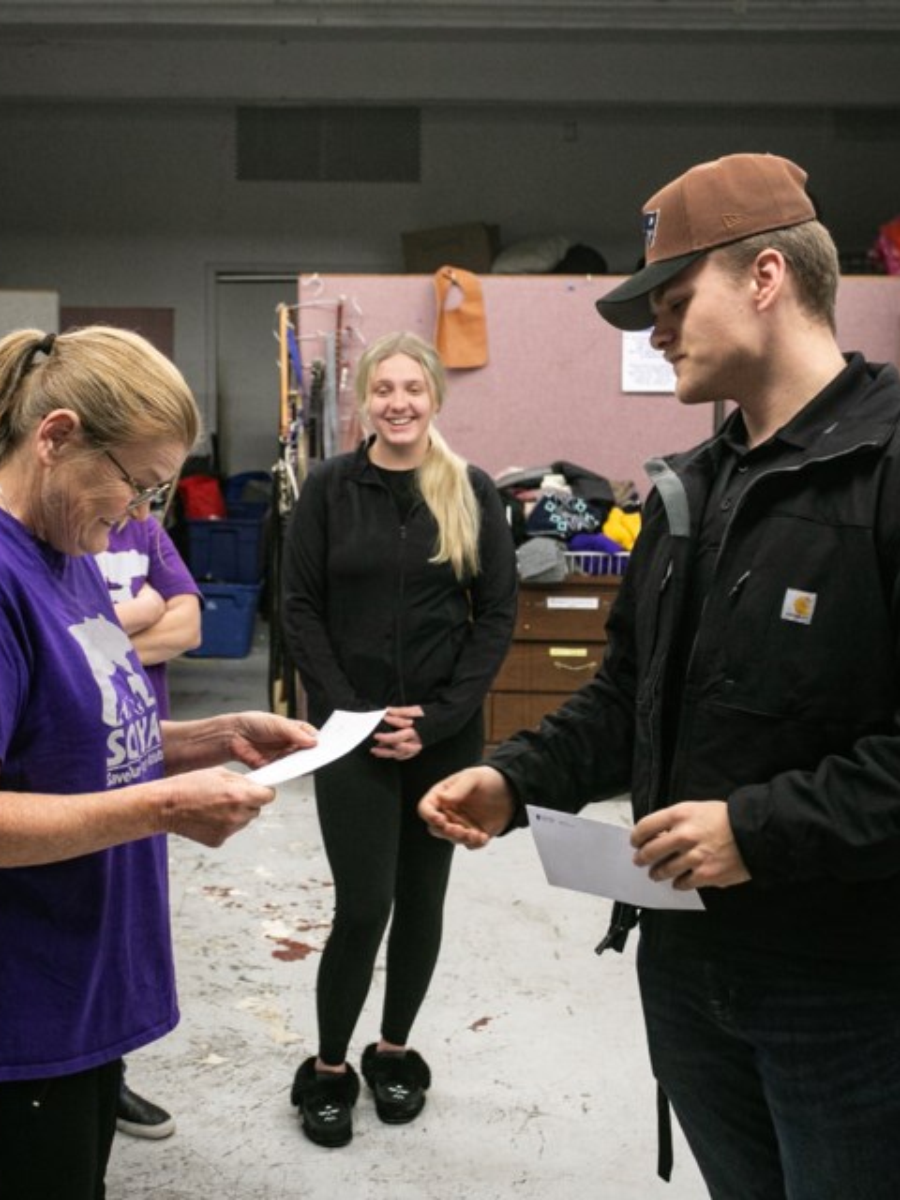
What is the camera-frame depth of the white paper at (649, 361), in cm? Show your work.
Edge pixels: (647, 331), (647, 394)
True size parallel to the image plane ≈ 28.0 cm
Size in pixels = 394 - 331 = 63 px
Focal length ≈ 1320 px
Depth = focal length * true size / size in pixels = 1320 * 28.0 / 63 = 586.7 cm
